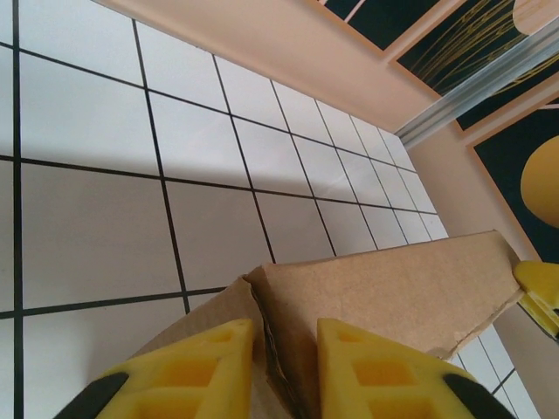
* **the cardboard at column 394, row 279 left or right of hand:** right
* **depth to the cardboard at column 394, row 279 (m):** 0.146
